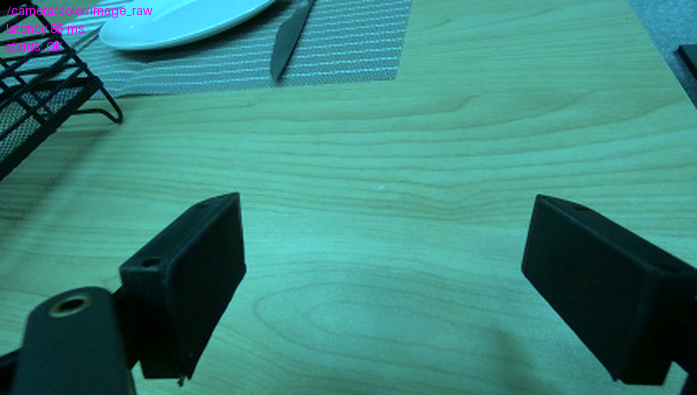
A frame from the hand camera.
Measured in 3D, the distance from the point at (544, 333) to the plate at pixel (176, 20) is 39.9 cm.
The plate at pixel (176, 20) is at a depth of 35.2 cm.
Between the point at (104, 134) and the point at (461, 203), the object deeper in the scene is the point at (104, 134).
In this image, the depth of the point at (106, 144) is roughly 23.4 cm.
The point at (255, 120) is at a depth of 21.6 cm.
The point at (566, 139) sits 15.9 cm from the camera.
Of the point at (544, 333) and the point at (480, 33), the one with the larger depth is the point at (480, 33).
